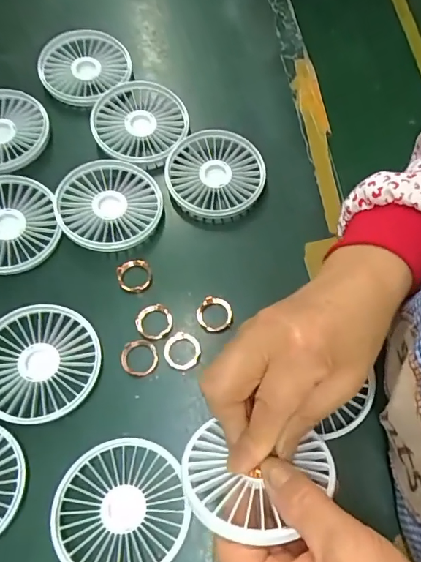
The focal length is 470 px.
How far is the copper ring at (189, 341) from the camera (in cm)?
36.2
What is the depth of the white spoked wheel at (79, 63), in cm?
45.7
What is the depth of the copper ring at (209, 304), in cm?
37.6
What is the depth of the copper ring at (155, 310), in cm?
37.2
